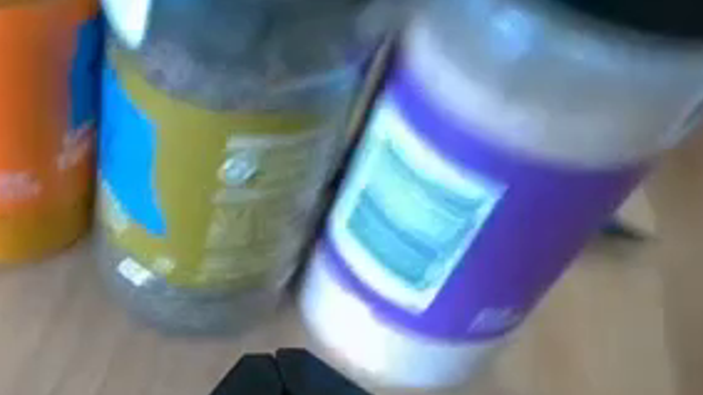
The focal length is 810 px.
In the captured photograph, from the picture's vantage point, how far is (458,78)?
11.4 centimetres

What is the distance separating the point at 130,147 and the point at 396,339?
6.0 cm

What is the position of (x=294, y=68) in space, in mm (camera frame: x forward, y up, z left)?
(116, 18, 8)

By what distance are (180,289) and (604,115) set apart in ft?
0.26

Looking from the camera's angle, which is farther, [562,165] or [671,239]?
[671,239]

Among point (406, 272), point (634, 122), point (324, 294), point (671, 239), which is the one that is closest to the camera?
point (634, 122)

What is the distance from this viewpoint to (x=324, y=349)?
166mm

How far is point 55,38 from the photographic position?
122mm

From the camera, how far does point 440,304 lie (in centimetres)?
14.2

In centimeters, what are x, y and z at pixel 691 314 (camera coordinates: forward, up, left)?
(27.2, -3.7, -10.3)

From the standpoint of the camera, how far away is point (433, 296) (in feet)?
0.46

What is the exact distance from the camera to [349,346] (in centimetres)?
15.9

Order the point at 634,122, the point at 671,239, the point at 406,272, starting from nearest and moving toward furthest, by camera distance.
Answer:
the point at 634,122 < the point at 406,272 < the point at 671,239

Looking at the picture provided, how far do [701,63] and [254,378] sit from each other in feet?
0.21

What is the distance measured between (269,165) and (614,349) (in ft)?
0.53

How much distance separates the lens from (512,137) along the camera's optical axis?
11.4 cm

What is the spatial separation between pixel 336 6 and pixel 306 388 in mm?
51

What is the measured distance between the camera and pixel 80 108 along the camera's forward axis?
138mm

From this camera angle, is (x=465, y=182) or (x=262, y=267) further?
(x=262, y=267)

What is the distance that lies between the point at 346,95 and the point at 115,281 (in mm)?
66

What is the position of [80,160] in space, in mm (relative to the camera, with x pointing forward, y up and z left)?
(148, 7, 52)

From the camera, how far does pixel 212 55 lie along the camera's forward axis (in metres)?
0.11
